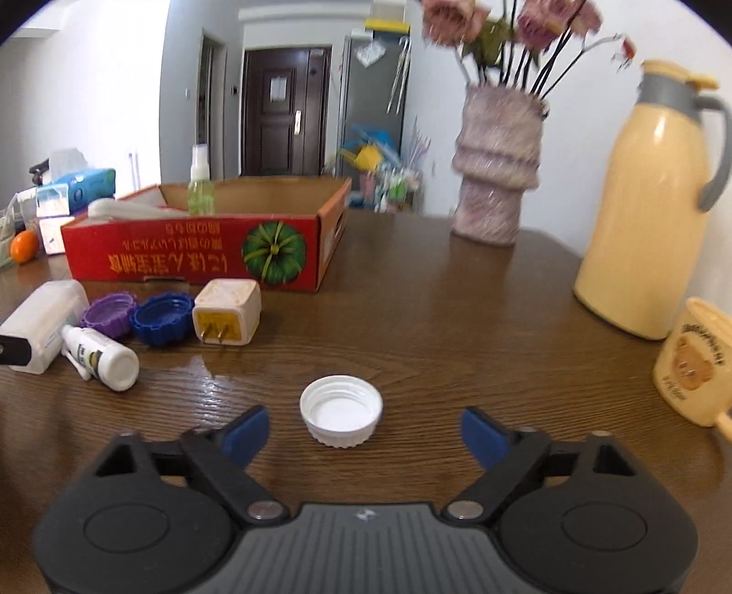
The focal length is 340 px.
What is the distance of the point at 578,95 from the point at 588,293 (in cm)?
54.5

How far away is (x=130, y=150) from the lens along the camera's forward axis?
1955mm

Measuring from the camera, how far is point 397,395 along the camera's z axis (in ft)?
0.650

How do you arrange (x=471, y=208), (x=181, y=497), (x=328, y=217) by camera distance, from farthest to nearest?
(x=471, y=208), (x=328, y=217), (x=181, y=497)

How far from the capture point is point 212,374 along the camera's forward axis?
0.199 m

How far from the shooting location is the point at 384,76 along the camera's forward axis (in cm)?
227.1

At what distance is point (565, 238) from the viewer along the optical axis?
0.632 metres

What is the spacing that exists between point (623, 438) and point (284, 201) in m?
0.484

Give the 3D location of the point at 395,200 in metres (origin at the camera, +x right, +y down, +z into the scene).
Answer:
(0.161, -0.748, 1.872)

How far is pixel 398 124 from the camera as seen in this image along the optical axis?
8.267 ft

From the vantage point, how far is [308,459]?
0.510ft

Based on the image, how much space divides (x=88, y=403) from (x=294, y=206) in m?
0.385

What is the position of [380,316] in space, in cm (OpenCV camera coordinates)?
(1.1, -1.0, 27.3)

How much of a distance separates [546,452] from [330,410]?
0.113 meters

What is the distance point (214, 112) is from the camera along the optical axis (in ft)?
10.036

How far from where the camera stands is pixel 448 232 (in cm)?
50.0

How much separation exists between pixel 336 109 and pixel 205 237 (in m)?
4.471

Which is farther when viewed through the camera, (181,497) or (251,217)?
(251,217)

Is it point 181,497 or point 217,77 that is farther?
point 217,77

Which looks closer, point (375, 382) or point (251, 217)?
point (375, 382)

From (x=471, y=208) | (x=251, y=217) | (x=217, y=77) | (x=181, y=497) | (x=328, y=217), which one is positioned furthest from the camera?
(x=217, y=77)

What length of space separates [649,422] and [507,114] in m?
0.397

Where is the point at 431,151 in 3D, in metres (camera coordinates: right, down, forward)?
(0.363, -1.009, 1.710)
